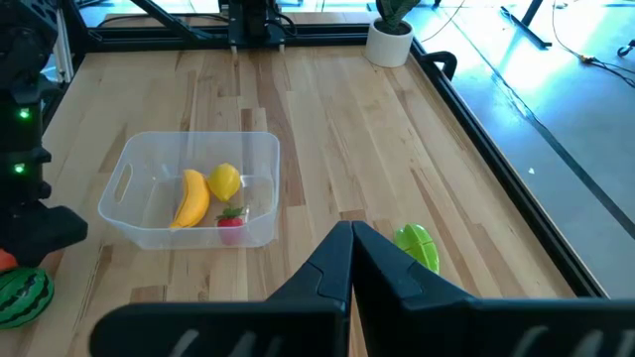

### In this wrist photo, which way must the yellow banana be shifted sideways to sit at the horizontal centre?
Right.

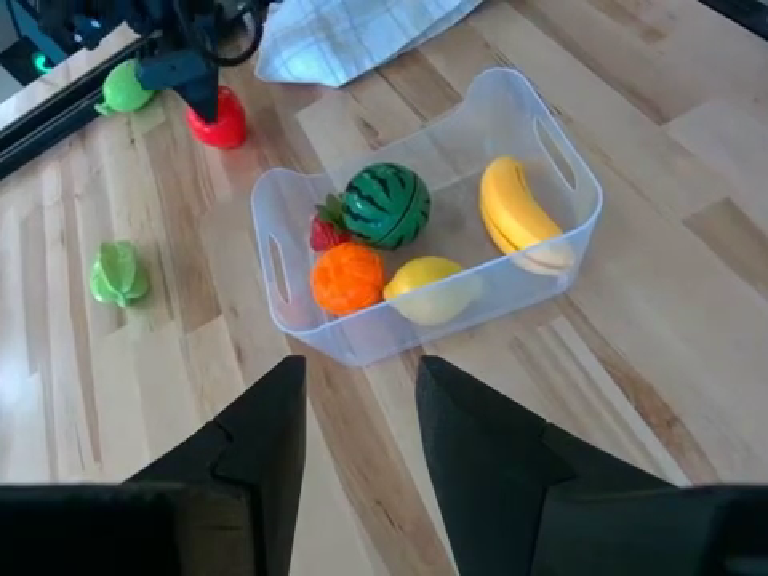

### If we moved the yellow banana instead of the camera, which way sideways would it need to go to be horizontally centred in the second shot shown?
Left.

